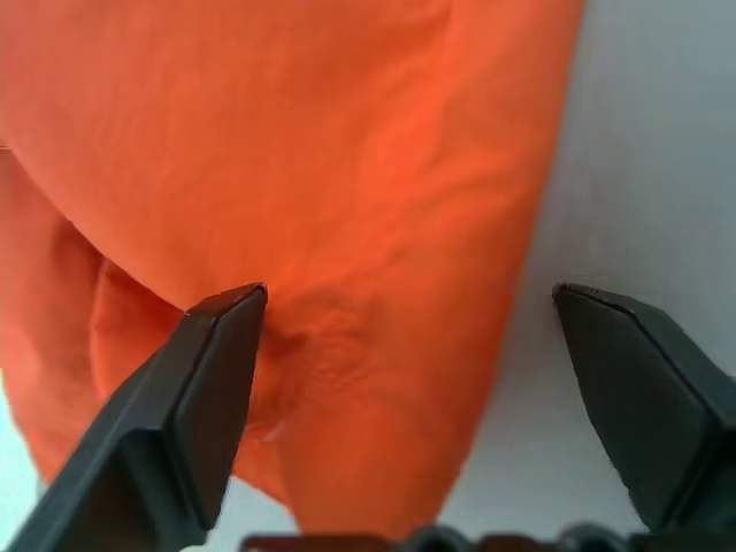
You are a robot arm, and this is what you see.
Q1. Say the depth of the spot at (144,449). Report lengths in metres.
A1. 0.06 m

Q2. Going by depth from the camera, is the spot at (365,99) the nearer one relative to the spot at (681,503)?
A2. No

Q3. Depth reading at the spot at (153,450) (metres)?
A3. 0.06 m

